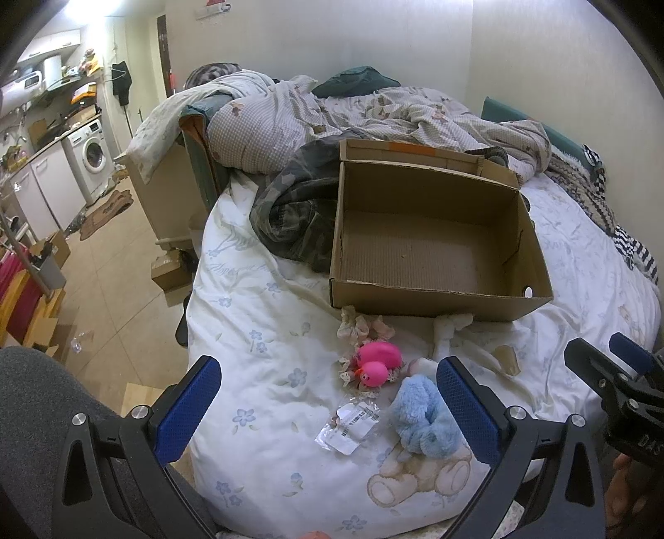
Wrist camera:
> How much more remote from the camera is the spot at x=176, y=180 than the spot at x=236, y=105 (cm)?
23.9 cm
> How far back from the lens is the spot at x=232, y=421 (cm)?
22.7 cm
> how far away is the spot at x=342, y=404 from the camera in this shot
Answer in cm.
24.7 cm
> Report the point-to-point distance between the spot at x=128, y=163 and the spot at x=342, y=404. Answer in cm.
99.6 cm
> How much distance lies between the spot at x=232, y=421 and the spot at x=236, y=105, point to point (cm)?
62.1 cm
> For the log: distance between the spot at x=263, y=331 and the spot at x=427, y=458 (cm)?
24.1 cm
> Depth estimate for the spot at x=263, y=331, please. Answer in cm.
30.6 cm
